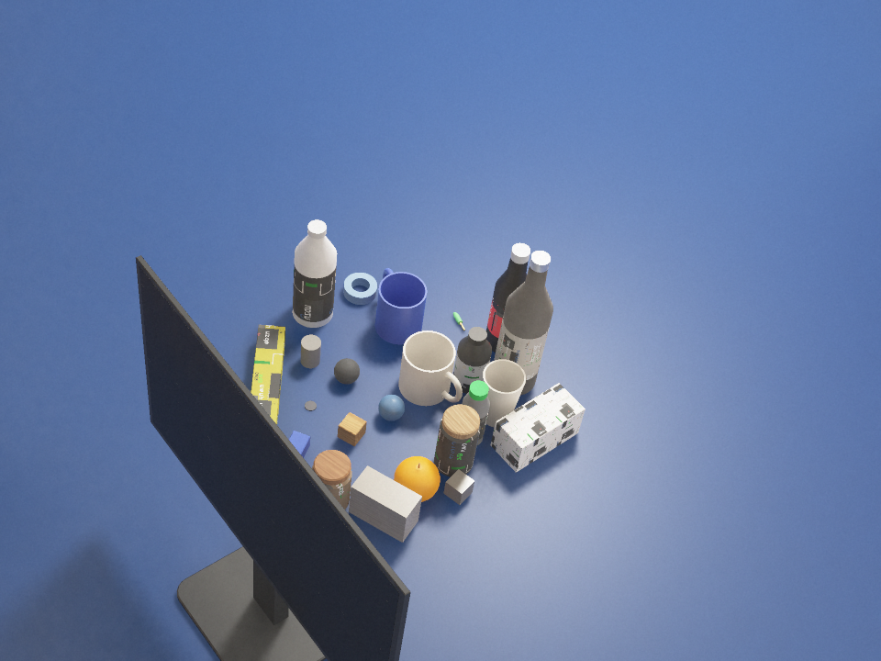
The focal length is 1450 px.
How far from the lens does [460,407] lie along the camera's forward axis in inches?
88.40

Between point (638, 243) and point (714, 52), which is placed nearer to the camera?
point (638, 243)

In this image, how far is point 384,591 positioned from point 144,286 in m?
0.533

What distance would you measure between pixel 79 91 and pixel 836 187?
1472 mm

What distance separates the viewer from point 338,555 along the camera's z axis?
1.714 metres

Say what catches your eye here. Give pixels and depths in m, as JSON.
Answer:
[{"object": "monitor", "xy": [262, 513], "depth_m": 1.882}, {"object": "cylinder", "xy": [310, 351], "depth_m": 2.380}]

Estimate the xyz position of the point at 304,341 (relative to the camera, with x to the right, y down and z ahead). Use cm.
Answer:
(-22.4, 1.9, 238.8)

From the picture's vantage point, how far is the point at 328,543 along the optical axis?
1.725m

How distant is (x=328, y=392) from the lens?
94.01 inches

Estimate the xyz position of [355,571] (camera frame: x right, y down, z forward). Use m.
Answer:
(-0.099, 0.280, 1.688)

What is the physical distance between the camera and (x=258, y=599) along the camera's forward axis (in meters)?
2.110

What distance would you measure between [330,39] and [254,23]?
0.159m

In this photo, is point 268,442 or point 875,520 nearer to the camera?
point 268,442

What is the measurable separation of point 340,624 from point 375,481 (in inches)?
16.11

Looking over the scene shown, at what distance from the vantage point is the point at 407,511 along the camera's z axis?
2.174 metres

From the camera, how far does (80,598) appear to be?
210.9 centimetres

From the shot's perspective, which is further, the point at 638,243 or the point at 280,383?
the point at 638,243

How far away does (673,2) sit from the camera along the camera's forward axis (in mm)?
3143
